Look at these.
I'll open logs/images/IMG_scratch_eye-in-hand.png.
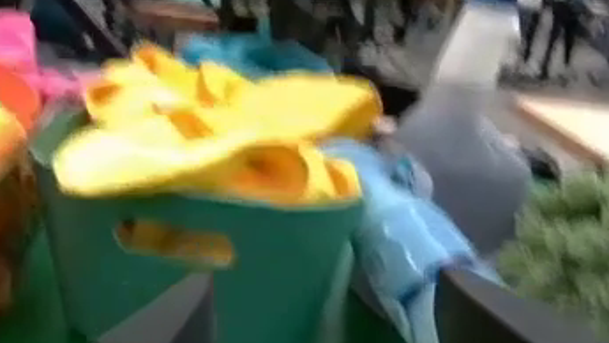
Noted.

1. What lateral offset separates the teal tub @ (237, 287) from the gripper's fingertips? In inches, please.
1.0 inches left
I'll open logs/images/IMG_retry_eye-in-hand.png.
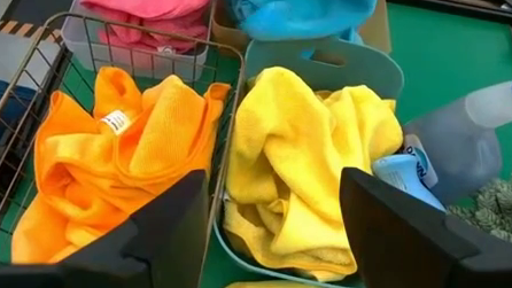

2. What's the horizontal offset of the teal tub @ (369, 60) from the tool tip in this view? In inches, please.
5.9 inches right
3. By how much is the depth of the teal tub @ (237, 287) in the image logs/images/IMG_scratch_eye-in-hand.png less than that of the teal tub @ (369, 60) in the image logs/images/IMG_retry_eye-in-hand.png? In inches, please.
5.8 inches
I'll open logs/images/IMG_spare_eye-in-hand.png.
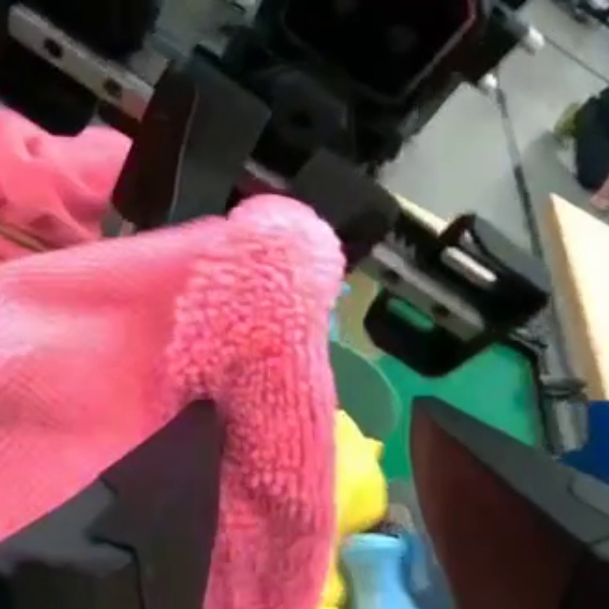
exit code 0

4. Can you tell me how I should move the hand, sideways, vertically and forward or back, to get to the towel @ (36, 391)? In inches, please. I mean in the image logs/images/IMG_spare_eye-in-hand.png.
2.2 inches left, then 0.0 inches up, then 0.6 inches forward
